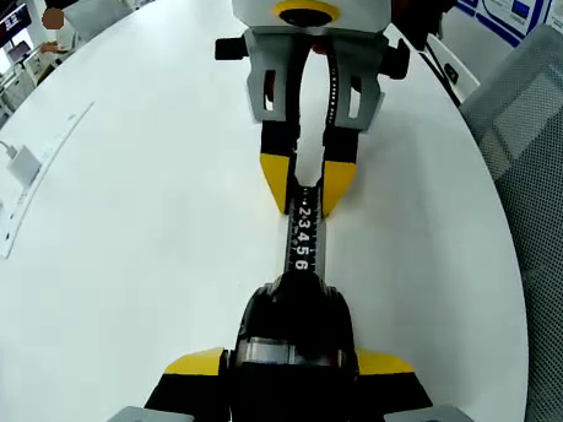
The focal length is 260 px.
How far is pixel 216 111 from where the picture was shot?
27.8 centimetres

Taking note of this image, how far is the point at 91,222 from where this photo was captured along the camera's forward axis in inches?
8.23

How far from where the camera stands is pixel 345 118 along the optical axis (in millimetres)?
153

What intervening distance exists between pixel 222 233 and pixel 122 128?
0.23 meters

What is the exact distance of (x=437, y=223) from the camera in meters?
0.19

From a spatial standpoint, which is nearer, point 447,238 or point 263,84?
point 263,84

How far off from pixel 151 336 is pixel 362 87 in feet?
0.71

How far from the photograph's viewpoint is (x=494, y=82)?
220 mm

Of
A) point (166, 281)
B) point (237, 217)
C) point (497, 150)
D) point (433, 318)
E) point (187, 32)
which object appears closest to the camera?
point (433, 318)

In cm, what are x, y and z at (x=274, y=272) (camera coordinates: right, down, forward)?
(-0.5, 4.2, 17.6)

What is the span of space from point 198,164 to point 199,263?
97 mm

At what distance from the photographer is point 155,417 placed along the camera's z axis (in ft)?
0.16

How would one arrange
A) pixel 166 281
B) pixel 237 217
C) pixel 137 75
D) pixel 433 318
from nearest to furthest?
pixel 433 318 < pixel 166 281 < pixel 237 217 < pixel 137 75

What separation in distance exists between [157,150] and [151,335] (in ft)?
0.60

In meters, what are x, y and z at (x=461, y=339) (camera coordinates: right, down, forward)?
(0.128, 0.091, 0.137)

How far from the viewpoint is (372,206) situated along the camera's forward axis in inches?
7.84

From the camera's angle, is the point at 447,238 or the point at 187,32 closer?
the point at 447,238

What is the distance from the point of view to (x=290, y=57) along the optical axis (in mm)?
146

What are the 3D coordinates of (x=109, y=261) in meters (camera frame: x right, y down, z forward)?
(-0.148, 0.041, 0.186)

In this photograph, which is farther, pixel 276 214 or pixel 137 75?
pixel 137 75

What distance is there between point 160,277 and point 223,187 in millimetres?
91

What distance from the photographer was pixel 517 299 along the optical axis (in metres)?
0.14
